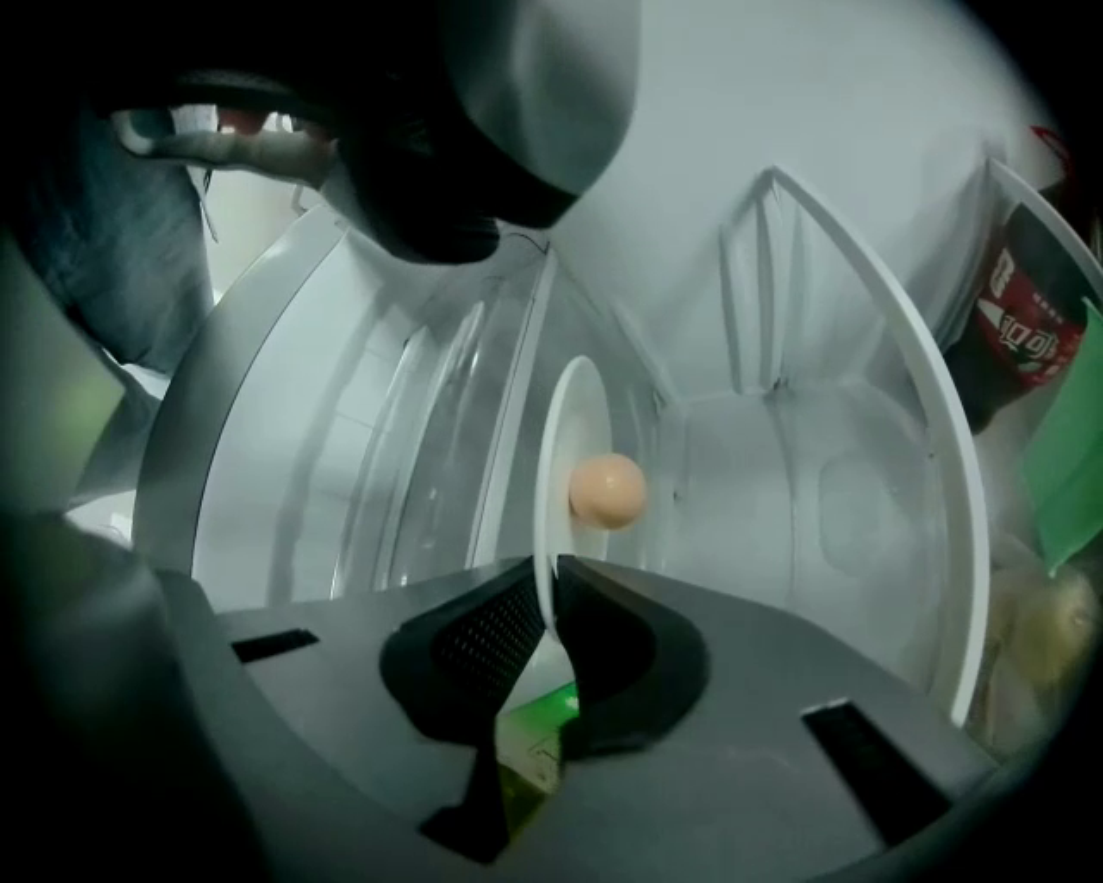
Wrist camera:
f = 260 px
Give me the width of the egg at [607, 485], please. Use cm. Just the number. 3.9
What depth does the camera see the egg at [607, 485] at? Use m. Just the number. 0.128
